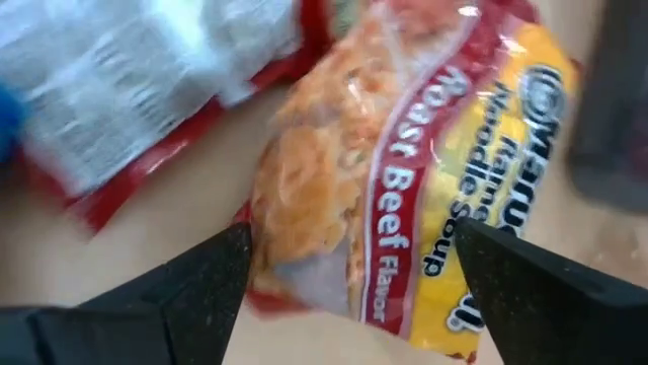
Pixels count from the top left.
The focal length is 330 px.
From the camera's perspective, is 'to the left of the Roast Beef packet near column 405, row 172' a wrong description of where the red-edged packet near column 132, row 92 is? No.
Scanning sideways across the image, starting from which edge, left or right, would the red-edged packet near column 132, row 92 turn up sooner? Left.
